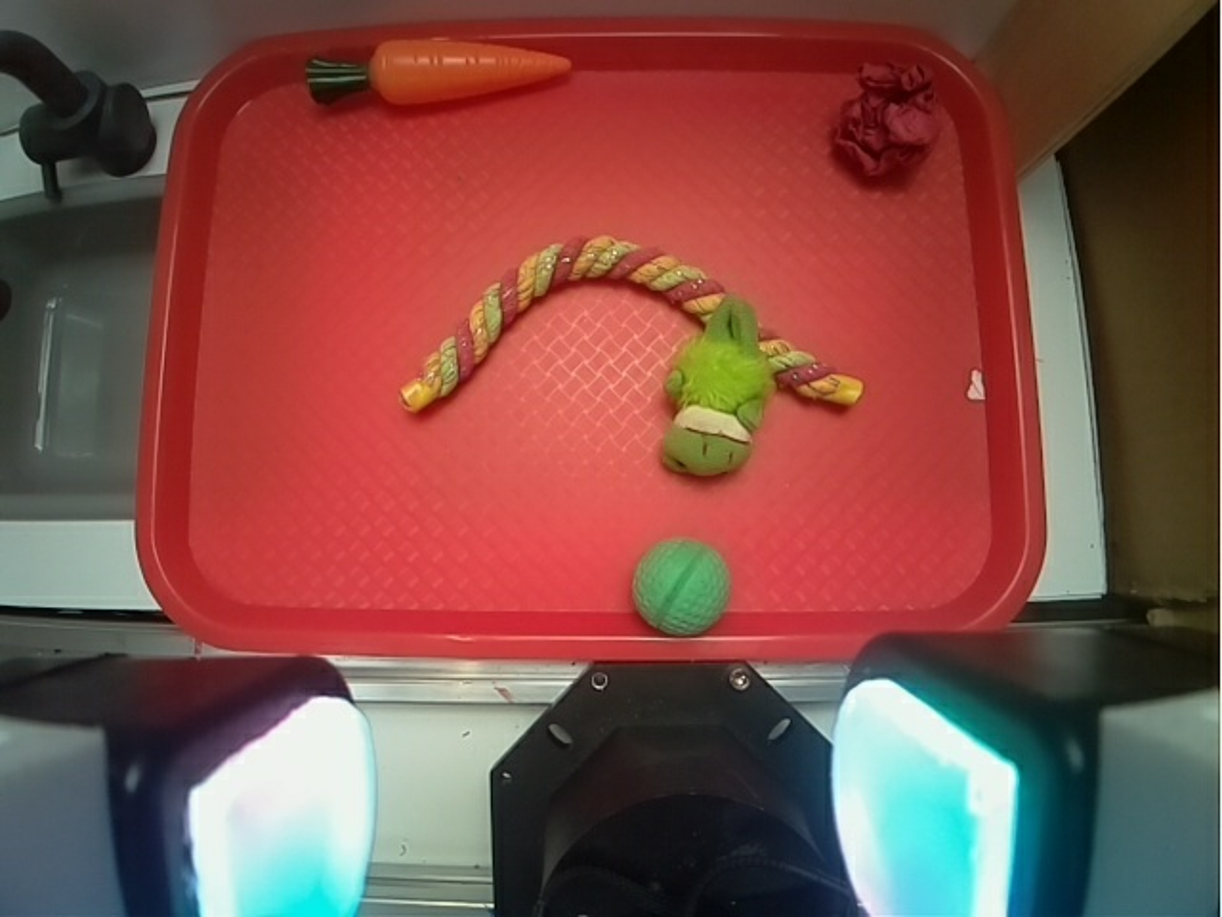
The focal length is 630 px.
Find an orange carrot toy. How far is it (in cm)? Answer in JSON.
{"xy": [451, 73], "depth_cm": 29.2}
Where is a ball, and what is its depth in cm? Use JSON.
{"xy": [682, 587], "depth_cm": 24.6}
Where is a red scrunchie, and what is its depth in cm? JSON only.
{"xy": [886, 121], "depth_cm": 27.6}
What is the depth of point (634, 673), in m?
0.266
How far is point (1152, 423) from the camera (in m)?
0.252
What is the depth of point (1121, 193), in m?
0.260
